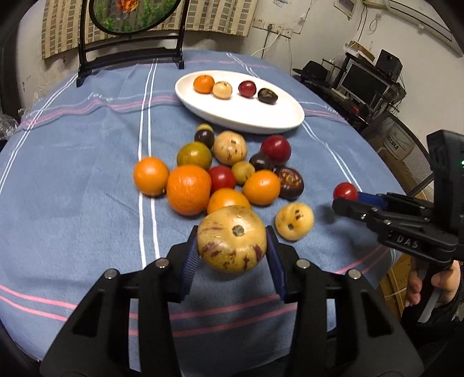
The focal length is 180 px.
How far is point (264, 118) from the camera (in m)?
0.32
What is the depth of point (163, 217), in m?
0.16
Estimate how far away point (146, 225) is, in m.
0.15
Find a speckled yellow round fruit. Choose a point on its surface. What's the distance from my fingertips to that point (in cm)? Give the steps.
Where the fingertips would meet: at (231, 230), depth: about 13.1 cm
Speckled yellow round fruit: at (232, 239), depth: about 9.8 cm
Forward = object depth - fingertip depth = 9.8 - 13.1 = -3.3 cm
Right of the fingertips: about 0.1 cm
Down from the fingertips: about -0.3 cm
Straight-line distance = sqrt(forward^2 + right^2 + down^2) = sqrt((-3.3)^2 + 0.1^2 + (-0.3)^2) = 3.3 cm
